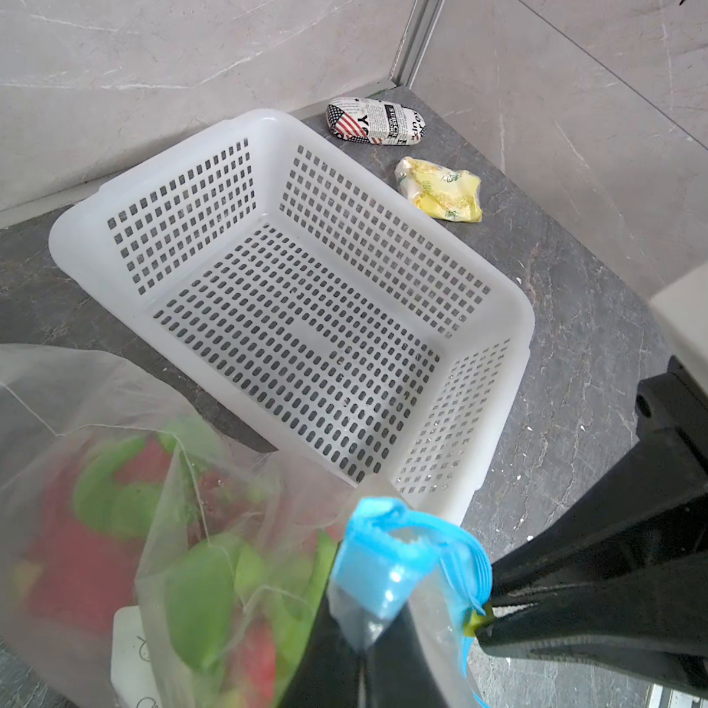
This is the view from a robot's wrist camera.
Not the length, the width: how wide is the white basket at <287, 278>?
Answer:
35.2 centimeters
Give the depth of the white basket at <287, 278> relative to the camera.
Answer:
43.8 centimeters
